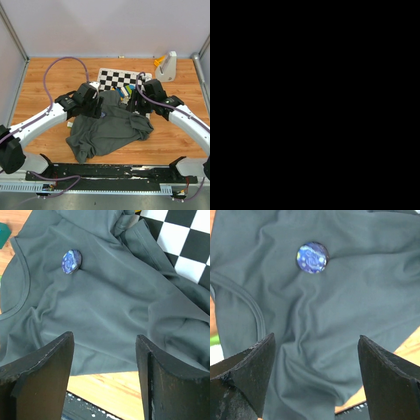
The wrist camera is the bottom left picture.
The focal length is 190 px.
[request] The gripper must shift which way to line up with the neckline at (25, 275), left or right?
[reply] Left.
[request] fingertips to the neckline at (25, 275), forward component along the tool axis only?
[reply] Around 20.1 cm.
